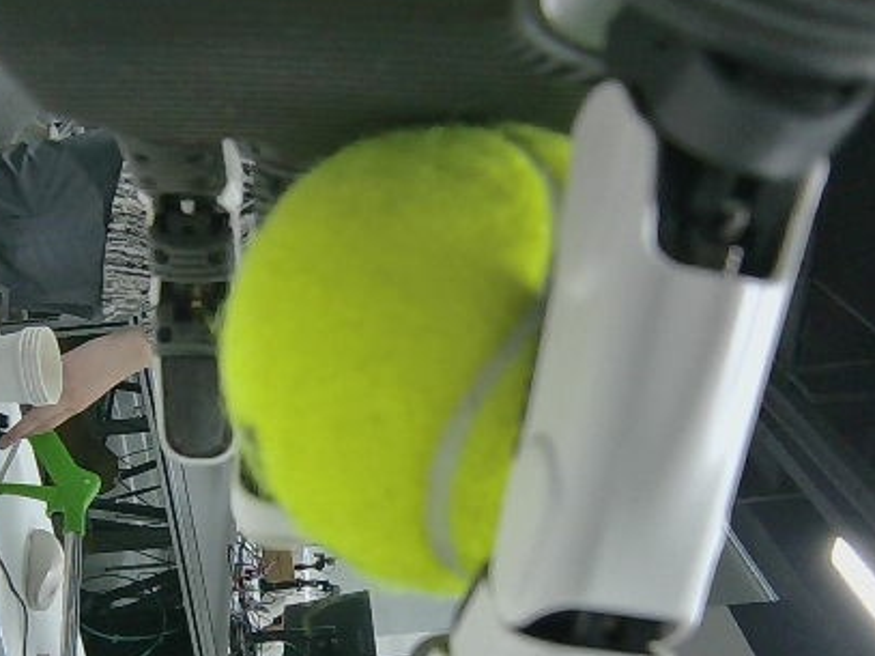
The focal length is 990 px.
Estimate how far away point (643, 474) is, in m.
0.081
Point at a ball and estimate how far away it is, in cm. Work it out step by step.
Position in the image: (375, 355)
Endpoints: (331, 550), (423, 130)
Size in pixels = sqrt((423 - 331)^2 + (550 - 130)^2) = 430 px
True size: about 4.7 cm
Distance = focal length * true size / size in pixels = 990 * 4.7 / 430 = 10.8 cm
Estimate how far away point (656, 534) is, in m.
0.084
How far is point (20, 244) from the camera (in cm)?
114.2
